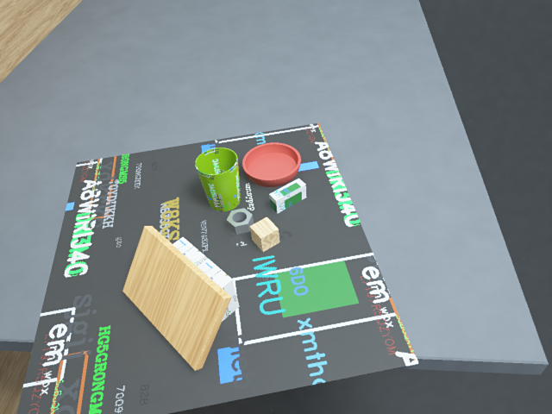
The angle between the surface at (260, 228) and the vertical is 89 deg.
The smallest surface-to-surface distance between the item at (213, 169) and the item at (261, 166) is 2.4cm.
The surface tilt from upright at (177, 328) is 38 deg.
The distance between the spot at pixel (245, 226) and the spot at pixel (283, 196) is 7.0cm.
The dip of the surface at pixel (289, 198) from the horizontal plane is 89 deg.
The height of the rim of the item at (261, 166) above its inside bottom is 1.5cm.
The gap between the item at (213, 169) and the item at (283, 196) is 4.7cm.
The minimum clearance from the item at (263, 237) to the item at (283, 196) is 3.4cm.
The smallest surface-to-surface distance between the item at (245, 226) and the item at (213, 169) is 1.7cm.
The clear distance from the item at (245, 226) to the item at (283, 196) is 3.7cm.
